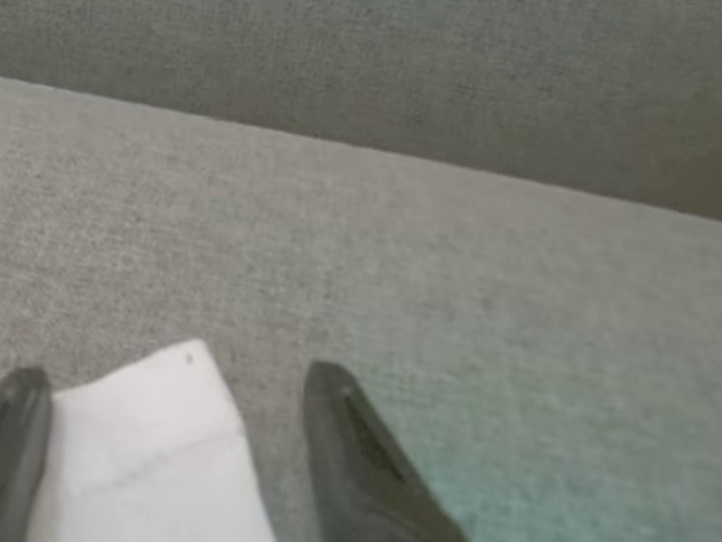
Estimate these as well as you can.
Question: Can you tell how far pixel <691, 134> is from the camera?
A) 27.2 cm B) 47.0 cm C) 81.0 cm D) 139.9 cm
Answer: A

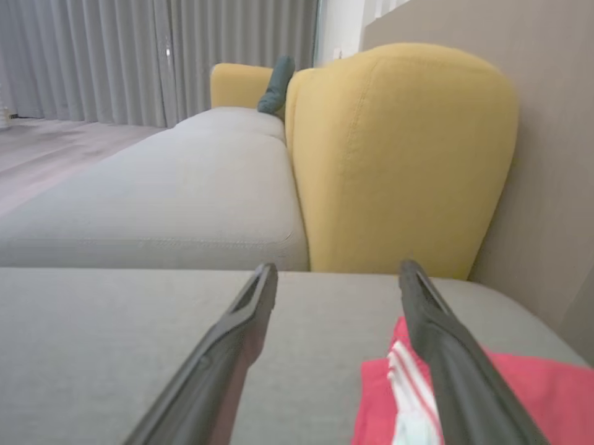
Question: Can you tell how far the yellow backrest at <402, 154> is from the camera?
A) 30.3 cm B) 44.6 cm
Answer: B

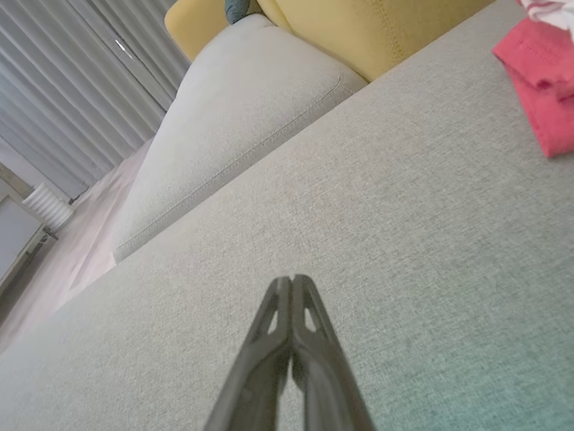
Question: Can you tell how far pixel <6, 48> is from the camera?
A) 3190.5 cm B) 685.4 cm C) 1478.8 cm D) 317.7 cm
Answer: D

